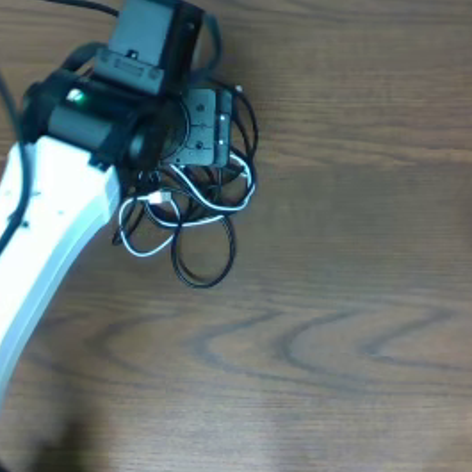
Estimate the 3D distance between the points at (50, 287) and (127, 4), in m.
0.203
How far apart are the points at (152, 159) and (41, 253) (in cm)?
12.0
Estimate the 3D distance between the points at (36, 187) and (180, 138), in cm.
20.0
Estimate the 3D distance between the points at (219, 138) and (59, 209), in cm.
25.2
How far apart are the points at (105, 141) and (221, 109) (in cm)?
22.4
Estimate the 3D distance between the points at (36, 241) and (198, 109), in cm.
25.5
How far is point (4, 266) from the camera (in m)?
0.453
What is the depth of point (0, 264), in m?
0.454
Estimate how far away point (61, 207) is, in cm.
47.5
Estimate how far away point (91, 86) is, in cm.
51.8
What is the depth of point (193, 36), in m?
0.584
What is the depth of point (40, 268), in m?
0.462
